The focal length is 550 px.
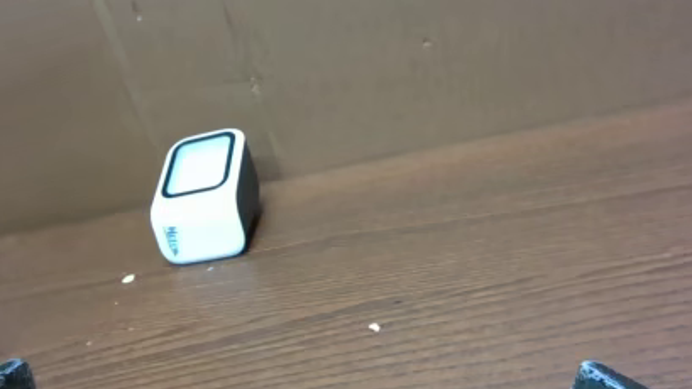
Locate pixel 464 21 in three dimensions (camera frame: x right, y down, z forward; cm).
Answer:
(11.9, -17.7, 56.9)

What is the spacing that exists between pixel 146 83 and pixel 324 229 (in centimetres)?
28.3

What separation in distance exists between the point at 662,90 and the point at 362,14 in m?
0.318

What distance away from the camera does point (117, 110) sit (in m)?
0.642

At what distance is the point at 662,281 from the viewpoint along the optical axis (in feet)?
1.195

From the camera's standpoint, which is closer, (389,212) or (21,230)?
(389,212)

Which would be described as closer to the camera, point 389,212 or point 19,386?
point 19,386

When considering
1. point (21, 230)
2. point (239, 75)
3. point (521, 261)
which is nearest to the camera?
point (521, 261)

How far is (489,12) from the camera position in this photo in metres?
0.564

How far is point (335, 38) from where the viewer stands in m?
0.586

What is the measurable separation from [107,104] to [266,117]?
0.642ft

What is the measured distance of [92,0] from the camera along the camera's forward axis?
1.903 feet

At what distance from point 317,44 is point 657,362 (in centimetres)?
42.6

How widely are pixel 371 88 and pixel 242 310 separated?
11.50 inches

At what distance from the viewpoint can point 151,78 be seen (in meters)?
0.620

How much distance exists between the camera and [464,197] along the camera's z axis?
0.518 meters

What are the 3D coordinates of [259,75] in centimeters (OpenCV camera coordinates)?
(-9.8, -13.4, 61.1)

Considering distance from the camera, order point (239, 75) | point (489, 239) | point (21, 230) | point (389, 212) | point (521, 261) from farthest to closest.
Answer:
point (21, 230), point (239, 75), point (389, 212), point (489, 239), point (521, 261)

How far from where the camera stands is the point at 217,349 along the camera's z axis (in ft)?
1.332

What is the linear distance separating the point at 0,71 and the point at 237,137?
12.83 inches

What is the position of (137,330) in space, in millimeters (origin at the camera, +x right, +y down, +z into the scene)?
(-176, 115, 451)

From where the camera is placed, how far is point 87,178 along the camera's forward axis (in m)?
0.690

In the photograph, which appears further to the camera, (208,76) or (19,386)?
(208,76)
